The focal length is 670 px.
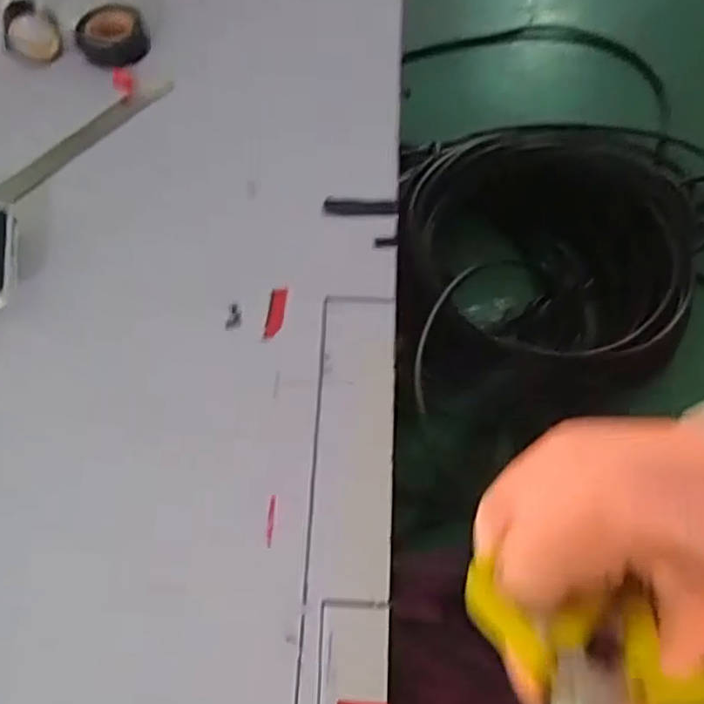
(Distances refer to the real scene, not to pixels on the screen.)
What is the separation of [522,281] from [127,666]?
0.963m

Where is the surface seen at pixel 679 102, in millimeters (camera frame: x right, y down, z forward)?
(832, -618, 1821)

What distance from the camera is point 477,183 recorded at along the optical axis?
4.031ft

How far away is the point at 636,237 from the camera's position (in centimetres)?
130.9

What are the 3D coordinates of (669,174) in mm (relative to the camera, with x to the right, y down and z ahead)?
(601, -323, 1337)

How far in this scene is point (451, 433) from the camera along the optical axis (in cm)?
108.7

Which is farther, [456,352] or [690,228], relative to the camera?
[690,228]

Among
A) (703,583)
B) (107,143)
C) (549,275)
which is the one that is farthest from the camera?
(549,275)

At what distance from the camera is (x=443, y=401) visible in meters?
1.088

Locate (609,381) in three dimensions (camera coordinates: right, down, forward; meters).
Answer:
(0.407, 0.054, 1.074)

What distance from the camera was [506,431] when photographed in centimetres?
108.5

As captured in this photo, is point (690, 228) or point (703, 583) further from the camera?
point (690, 228)

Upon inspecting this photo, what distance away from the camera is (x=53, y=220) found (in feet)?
1.570

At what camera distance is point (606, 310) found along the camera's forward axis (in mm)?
1262

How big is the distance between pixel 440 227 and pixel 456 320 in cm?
21.3

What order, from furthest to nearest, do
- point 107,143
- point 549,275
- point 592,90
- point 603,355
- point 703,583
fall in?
point 592,90 → point 549,275 → point 603,355 → point 107,143 → point 703,583

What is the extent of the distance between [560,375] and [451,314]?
197mm

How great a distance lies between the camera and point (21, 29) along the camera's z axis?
0.536 meters

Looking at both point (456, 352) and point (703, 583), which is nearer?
point (703, 583)

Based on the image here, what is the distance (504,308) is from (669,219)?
376 mm

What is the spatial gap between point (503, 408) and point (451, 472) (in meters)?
0.133

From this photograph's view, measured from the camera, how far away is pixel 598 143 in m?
1.348

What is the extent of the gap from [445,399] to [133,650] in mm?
680
